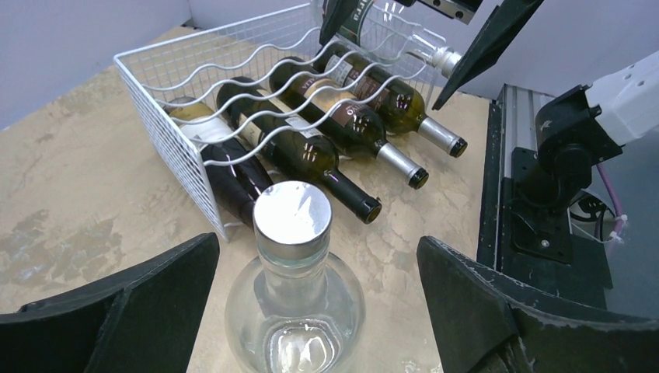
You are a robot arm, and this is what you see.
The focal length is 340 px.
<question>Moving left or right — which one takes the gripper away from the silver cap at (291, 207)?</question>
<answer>Right</answer>
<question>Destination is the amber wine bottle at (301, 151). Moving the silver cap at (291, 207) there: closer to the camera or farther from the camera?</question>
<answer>Farther</answer>
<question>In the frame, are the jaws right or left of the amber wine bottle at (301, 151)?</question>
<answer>Right</answer>
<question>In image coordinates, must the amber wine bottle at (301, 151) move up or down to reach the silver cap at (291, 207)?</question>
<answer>Down</answer>
